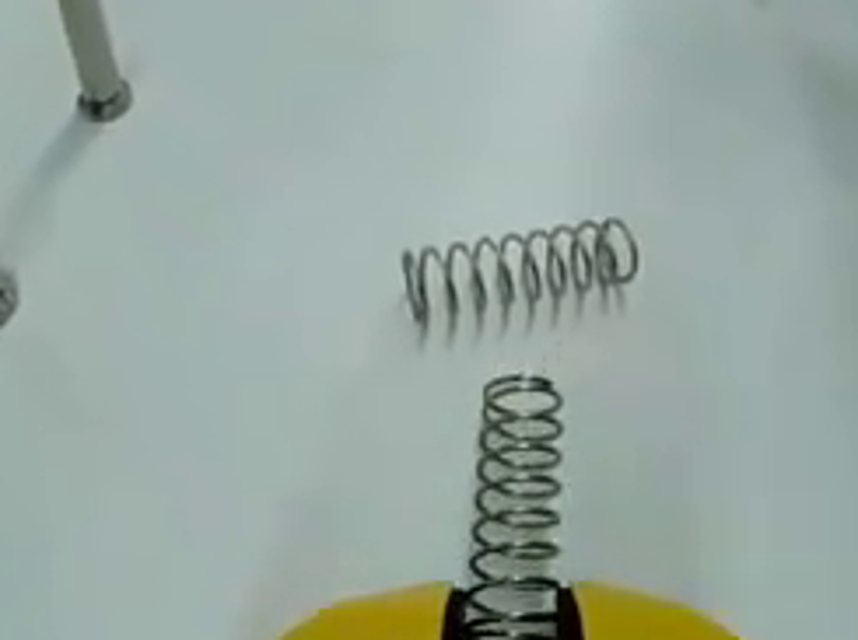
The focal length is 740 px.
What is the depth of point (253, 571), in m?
0.121
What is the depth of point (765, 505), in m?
0.145
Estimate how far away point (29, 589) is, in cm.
10.7
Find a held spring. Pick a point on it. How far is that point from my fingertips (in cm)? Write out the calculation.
Where the fingertips would meet: at (547, 594), depth: about 11.6 cm
Held spring: at (516, 491), depth: about 14.0 cm
Ahead = object depth - fingertip depth = 14.0 - 11.6 = 2.4 cm
Right of the fingertips: about -0.6 cm
Down from the fingertips: about -1.1 cm
Straight-line distance = sqrt(ahead^2 + right^2 + down^2) = sqrt(2.4^2 + (-0.6)^2 + (-1.1)^2) = 2.7 cm
